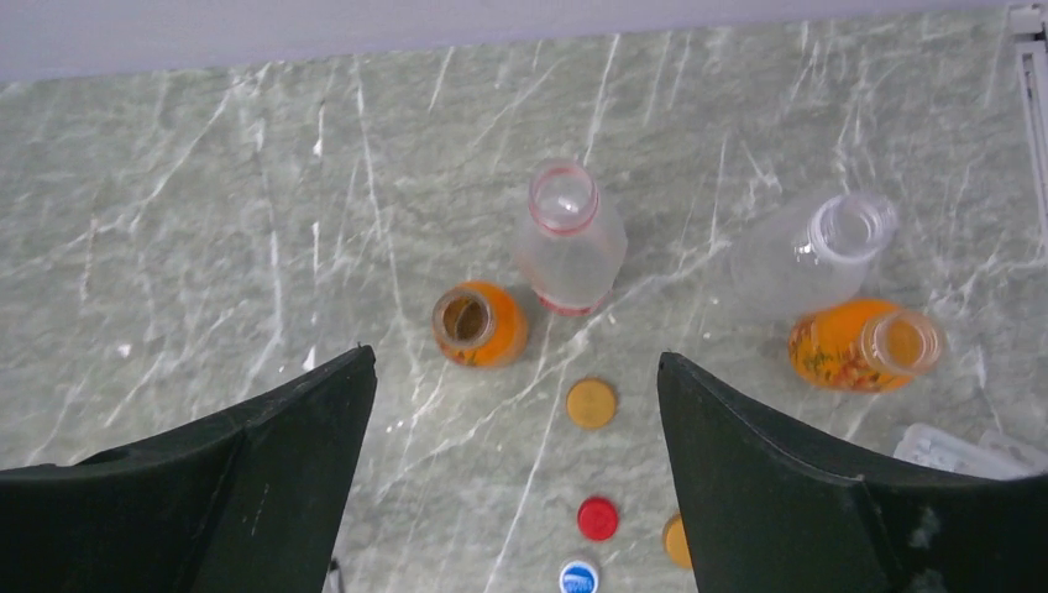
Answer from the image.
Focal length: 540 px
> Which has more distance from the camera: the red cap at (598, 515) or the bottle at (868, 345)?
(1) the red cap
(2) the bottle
(1)
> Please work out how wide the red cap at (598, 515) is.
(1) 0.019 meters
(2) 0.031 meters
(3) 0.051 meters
(2)
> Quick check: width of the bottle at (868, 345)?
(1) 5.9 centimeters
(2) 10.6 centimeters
(1)
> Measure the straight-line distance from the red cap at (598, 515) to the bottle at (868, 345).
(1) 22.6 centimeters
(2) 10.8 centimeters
(1)
